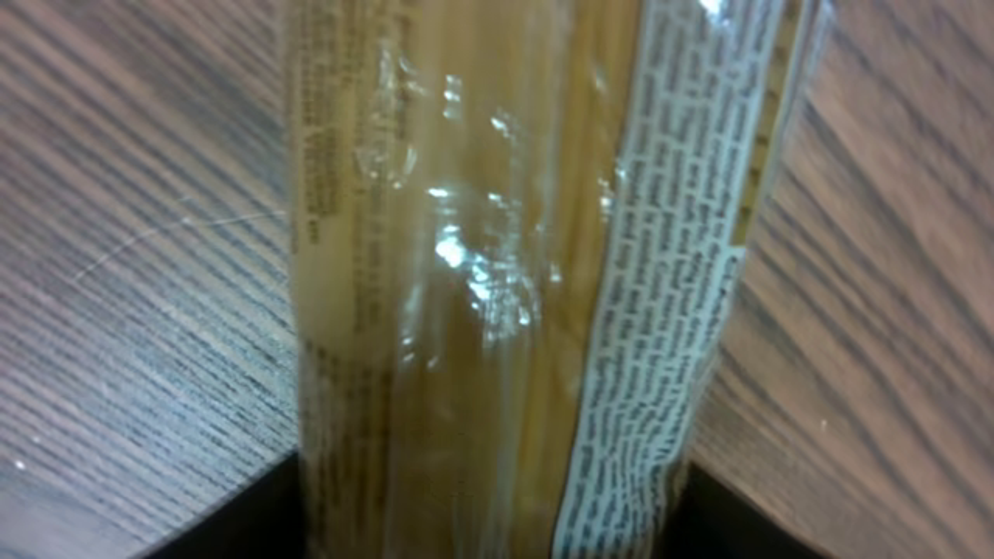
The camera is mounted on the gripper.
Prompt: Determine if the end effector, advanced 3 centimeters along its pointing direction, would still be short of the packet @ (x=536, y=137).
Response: no

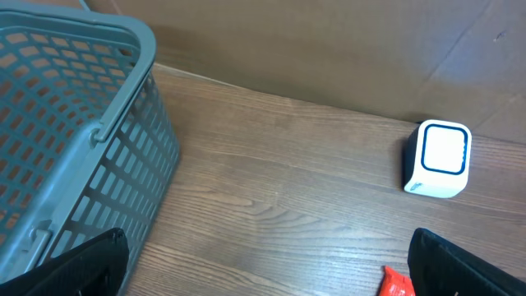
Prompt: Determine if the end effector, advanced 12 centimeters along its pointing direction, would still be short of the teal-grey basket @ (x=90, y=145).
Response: yes

